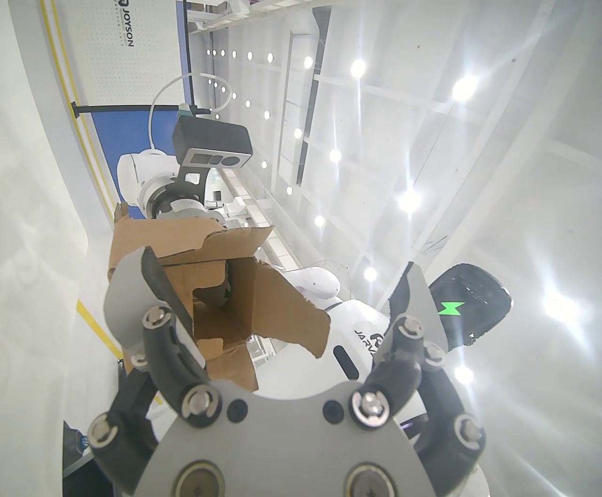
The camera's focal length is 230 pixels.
[request] Which is closer: point [415, 28], point [146, 30]?
[reply] point [146, 30]
[request] What's the range from the camera to point [428, 180]? (in m) A rough figure will do.
[reply] 3.8
[request] Compute the depth of point [246, 153] in camera coordinates. (in m) A rough figure will do.
[reply] 0.2
[request] What's nearer the camera in this picture, point [192, 370] or point [372, 282]?
[reply] point [192, 370]
[request] What's the distance from my viewpoint to point [278, 100]? (in m) A rough figure will do.
[reply] 5.9
[request] Taking depth into account, what's the distance between point [372, 282] and point [415, 28]? (in m) A rough figure will do.
[reply] 4.6
